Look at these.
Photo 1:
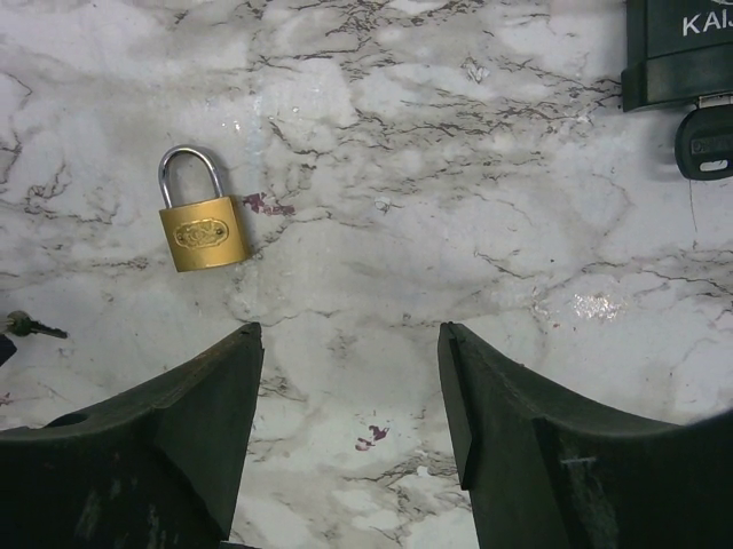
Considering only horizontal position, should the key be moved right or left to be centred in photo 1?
right

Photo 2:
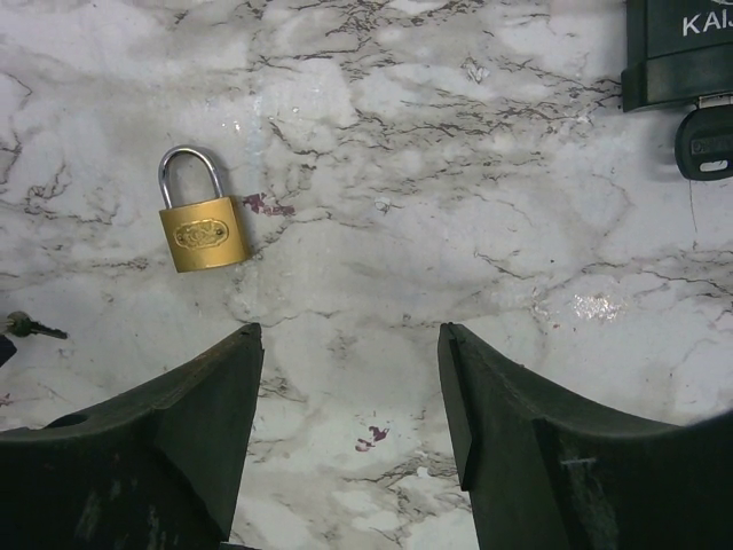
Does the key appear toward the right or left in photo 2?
left

